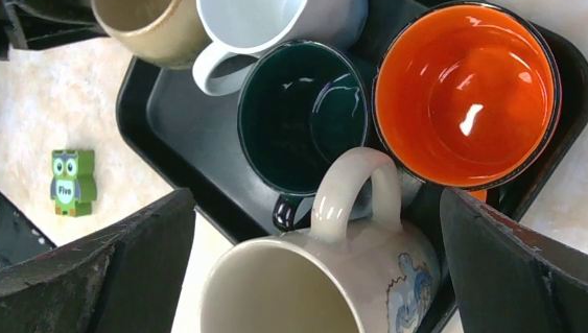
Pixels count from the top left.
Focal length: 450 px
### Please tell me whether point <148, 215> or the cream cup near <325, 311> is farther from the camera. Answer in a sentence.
Of the two, point <148, 215> and the cream cup near <325, 311>, the farther is the cream cup near <325, 311>.

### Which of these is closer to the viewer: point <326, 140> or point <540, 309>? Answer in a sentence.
Of point <326, 140> and point <540, 309>, the lower depth value goes to point <540, 309>.

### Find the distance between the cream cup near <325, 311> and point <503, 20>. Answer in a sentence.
A straight line from the cream cup near <325, 311> to point <503, 20> would be 0.178m long.

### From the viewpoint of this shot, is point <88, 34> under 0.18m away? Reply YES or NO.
NO.

